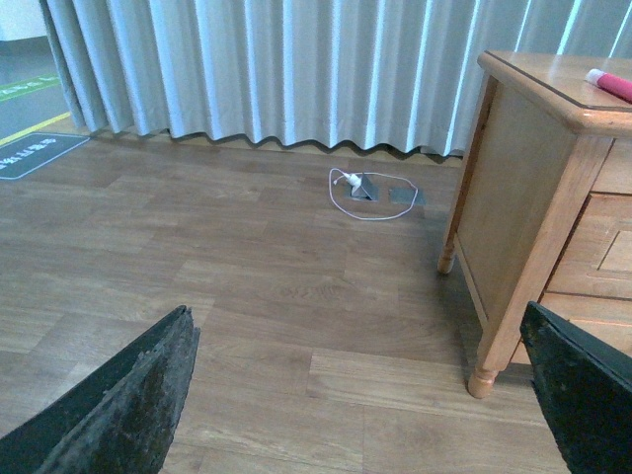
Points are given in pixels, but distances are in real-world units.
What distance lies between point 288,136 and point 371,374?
3.923 feet

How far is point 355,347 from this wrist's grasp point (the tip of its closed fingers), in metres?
0.74

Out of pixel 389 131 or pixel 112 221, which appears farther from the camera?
pixel 389 131

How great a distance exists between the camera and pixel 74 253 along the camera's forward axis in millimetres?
1054

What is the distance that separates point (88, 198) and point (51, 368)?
725 mm

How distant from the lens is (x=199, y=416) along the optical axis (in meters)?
0.67

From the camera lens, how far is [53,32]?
1.58m

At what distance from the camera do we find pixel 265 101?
164.2 centimetres

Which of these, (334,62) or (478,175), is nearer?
(478,175)

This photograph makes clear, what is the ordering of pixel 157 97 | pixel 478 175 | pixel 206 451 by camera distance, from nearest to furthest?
1. pixel 206 451
2. pixel 478 175
3. pixel 157 97

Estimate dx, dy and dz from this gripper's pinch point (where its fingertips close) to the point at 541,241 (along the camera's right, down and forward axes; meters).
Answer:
(0.282, -0.020, 0.404)

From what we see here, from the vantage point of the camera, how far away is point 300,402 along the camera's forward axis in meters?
0.70

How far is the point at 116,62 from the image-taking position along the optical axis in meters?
1.62

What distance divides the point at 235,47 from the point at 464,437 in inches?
59.62

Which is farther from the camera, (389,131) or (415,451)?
(389,131)

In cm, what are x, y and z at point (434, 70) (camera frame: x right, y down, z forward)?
(46.1, -67.2, 153.0)

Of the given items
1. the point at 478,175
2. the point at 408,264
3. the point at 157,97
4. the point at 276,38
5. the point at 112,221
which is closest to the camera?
the point at 478,175

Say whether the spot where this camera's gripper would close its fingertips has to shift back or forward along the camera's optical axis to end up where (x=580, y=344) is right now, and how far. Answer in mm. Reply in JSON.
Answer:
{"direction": "back", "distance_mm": 23}

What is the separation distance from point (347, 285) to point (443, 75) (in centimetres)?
102.5

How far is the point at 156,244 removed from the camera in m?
1.10

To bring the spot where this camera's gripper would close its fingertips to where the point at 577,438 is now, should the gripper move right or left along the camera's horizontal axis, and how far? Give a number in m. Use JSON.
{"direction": "right", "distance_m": 0.043}

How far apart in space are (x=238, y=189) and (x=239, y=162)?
0.808 feet

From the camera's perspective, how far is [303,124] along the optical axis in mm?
1694

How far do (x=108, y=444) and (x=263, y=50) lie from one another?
1.67m

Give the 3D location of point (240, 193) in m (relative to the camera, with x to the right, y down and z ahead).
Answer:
(-0.262, -0.172, 1.370)

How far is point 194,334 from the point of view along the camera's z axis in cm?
9.8

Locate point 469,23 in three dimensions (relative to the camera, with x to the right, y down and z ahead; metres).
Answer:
(0.536, -0.764, 1.360)
